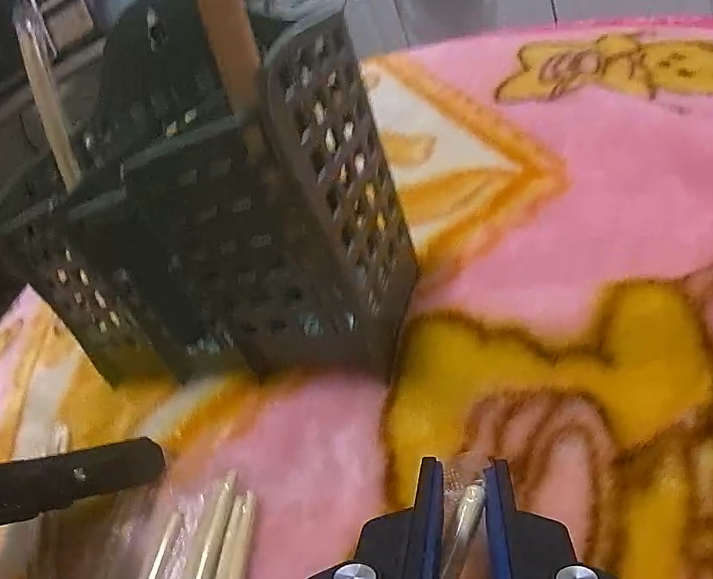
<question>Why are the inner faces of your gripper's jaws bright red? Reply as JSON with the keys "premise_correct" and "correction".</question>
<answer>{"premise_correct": false, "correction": "The inner faces of the jaws are blue, not red."}</answer>
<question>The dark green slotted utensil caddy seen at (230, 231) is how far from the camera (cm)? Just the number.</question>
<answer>16.9</answer>
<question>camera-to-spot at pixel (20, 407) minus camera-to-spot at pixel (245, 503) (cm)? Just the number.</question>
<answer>13.5</answer>
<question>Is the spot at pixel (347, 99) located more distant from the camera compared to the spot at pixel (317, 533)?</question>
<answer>Yes.</answer>
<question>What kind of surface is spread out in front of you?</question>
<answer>A pink and yellow patterned blanket or cloth</answer>
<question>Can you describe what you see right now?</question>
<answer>A dark slotted caddy with compartments stands on a colourful pink and yellow cloth, with some thin pale sticks in clear wrapping near the bottom and gripper jaws holding one of them.</answer>
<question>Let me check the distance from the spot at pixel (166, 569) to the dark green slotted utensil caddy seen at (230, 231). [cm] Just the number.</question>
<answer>12.2</answer>
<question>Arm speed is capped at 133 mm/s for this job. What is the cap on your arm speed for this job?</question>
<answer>133 mm/s</answer>
